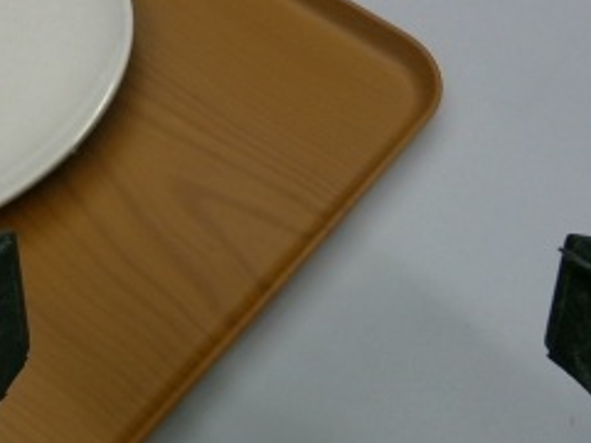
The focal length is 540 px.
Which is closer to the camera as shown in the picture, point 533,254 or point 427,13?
point 533,254

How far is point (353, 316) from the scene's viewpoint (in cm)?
19.9

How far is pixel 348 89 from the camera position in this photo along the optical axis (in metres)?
0.244

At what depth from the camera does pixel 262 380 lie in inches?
7.25

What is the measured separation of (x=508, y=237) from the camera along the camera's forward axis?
221mm

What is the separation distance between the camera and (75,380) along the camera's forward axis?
173mm

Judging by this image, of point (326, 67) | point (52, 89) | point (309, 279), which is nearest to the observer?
point (309, 279)

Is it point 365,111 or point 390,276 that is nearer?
point 390,276

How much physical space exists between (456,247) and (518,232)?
0.088ft

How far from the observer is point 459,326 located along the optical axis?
0.653 ft

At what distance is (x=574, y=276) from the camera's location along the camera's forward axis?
88mm

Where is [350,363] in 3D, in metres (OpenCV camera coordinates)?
(0.019, 0.049, 0.190)

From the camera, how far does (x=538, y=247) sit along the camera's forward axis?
0.220 metres

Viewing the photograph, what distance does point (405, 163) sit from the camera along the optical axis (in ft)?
0.763

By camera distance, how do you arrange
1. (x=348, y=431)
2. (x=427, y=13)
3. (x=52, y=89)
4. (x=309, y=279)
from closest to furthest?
(x=348, y=431) < (x=309, y=279) < (x=52, y=89) < (x=427, y=13)

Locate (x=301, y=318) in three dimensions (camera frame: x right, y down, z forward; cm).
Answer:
(0.2, 3.5, 19.6)

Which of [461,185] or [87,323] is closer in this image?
[87,323]

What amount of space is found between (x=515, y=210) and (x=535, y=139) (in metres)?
0.040

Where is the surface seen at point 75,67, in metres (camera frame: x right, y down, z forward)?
(-0.098, -0.069, 0.228)

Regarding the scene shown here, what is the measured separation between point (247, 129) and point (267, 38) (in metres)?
0.055

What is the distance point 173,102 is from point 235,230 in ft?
0.225

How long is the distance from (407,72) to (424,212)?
70mm

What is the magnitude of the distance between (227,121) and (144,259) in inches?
2.83
